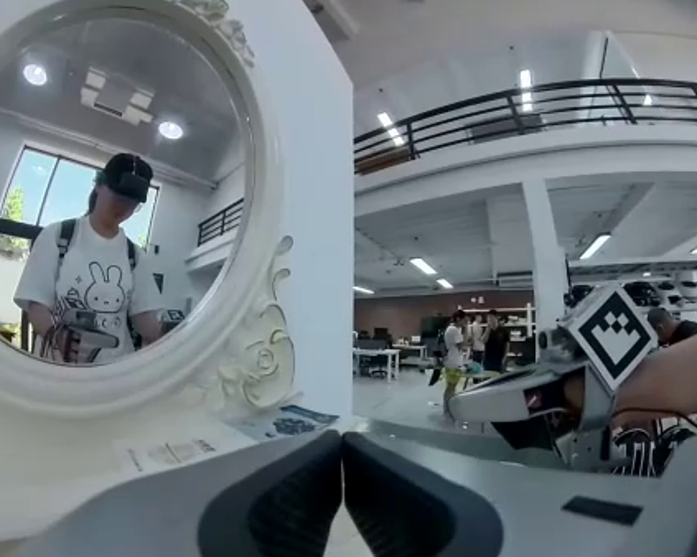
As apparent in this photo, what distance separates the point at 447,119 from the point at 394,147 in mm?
800

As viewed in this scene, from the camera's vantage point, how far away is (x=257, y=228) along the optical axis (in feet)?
1.293

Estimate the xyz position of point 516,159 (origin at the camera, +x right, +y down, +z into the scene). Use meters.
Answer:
(1.643, -1.204, 2.100)

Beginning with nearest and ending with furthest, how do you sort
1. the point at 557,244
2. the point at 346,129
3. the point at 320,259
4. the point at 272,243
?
1. the point at 272,243
2. the point at 320,259
3. the point at 346,129
4. the point at 557,244

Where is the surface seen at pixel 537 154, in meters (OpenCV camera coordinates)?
(1.824, -1.241, 1.983)

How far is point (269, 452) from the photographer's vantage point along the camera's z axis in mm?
72

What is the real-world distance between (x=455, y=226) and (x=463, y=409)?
3.685 metres

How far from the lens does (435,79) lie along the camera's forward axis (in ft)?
11.993

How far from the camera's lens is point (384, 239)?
13.618ft

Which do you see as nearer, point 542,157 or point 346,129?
point 346,129

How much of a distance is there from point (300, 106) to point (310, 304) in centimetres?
48.7

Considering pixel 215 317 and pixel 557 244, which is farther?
pixel 557 244

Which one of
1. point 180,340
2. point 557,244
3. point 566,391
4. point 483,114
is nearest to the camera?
point 566,391

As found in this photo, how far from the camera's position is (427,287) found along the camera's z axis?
17.651 ft

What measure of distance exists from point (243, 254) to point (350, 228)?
451 mm

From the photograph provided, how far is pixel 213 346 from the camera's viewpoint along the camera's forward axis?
0.997 feet

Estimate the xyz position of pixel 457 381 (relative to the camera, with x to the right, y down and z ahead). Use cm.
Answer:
(147.2, 135.9, 300.8)

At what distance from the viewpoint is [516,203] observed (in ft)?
8.288

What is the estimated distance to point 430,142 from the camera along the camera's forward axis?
115.40 inches

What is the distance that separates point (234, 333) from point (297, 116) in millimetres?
510

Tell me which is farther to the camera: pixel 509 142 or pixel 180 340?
pixel 509 142

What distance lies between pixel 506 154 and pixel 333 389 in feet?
8.764

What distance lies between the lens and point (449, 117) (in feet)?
9.506
